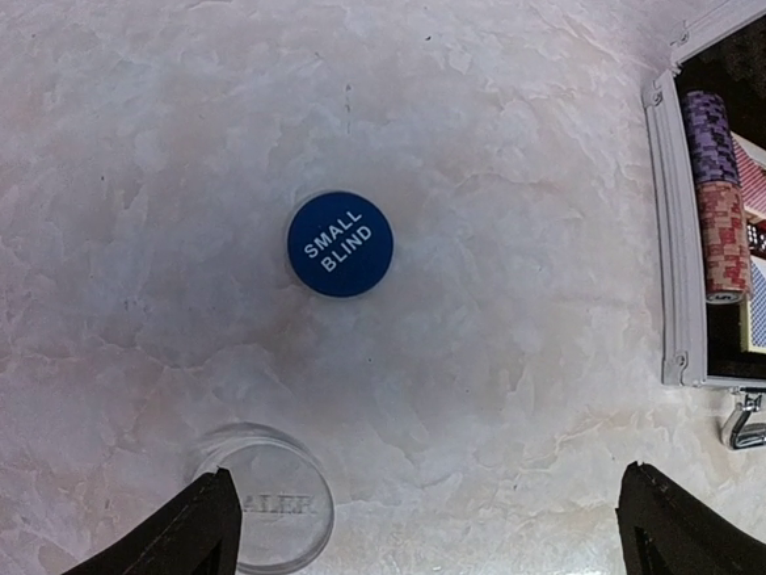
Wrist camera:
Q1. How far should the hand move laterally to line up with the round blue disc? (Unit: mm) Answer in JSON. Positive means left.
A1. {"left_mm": 38}

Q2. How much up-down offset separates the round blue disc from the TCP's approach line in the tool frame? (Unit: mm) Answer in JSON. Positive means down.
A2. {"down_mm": -12}

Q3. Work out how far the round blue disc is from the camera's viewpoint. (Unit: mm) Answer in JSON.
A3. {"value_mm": 208}

